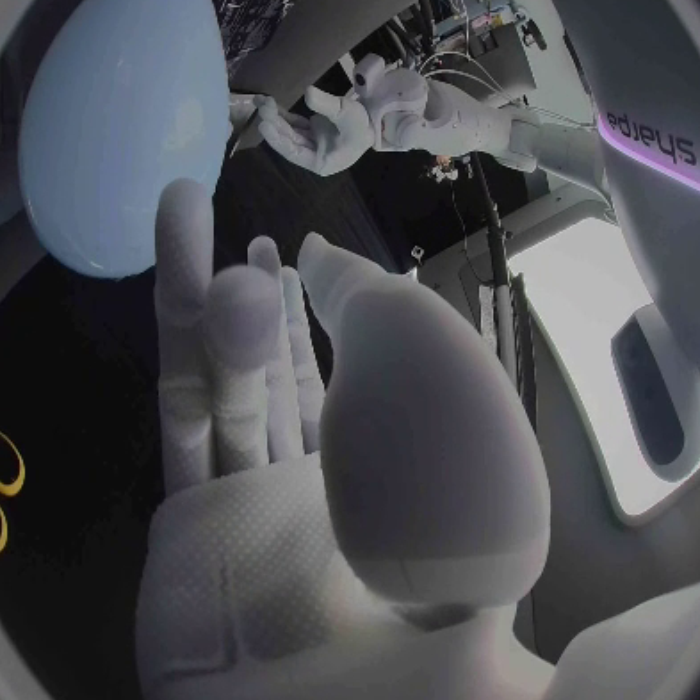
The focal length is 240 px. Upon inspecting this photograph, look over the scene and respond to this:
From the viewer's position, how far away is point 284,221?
47.30 inches

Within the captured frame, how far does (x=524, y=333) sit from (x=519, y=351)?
0.04 metres

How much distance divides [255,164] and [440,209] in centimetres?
223.4

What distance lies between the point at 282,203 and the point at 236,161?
1.073ft

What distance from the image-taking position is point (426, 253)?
9.374 feet

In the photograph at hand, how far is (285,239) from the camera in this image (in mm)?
1178

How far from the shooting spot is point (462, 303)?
2152mm

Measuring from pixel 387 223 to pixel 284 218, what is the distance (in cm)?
182.8

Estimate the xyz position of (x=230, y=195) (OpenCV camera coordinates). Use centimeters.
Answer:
(-52.9, -54.8, 89.5)

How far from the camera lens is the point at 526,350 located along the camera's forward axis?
492mm

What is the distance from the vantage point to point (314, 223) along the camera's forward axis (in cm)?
147.6

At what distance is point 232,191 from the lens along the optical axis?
908 millimetres

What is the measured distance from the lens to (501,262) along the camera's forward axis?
1.929 ft

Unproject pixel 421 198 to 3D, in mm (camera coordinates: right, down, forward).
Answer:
(839, -1410, 2511)

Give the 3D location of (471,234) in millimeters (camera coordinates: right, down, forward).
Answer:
(1519, -1147, 2638)

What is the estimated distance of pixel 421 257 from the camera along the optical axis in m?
2.84

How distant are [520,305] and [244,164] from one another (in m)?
1.28

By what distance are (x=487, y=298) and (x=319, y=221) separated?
1260 millimetres
